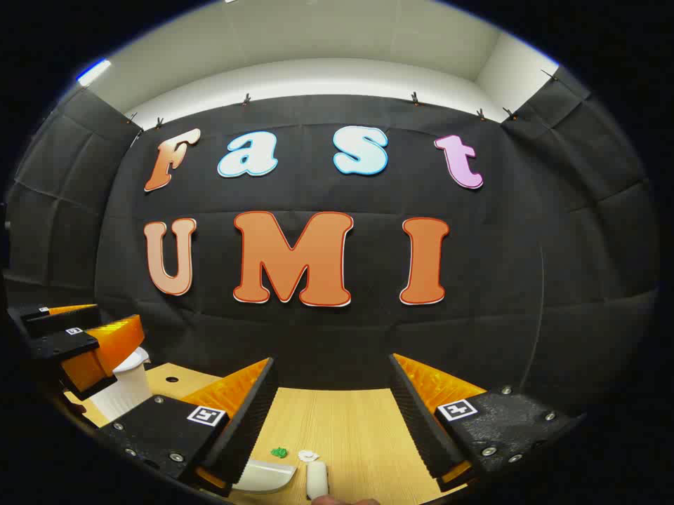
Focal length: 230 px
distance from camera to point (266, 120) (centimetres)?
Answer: Roughly 70.7 cm from the viewpoint.
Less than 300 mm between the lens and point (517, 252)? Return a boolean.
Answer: false
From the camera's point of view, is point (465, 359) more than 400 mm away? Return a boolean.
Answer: true
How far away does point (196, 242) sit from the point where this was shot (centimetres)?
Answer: It's roughly 63.3 cm from the lens.
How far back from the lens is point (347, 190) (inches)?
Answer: About 26.7 in from the camera.
